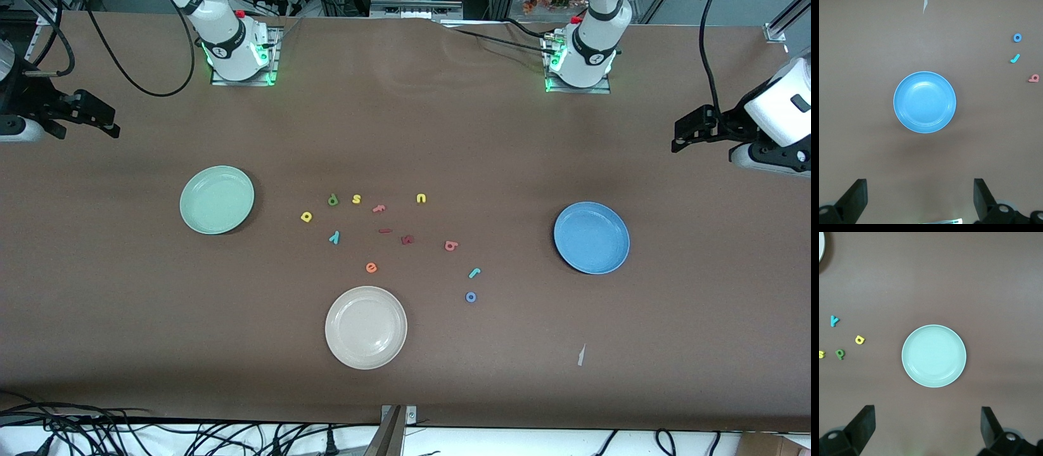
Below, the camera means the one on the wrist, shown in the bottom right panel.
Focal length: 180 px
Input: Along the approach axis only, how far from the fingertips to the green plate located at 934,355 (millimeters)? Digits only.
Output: 410
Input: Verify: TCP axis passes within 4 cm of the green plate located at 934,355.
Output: Yes.
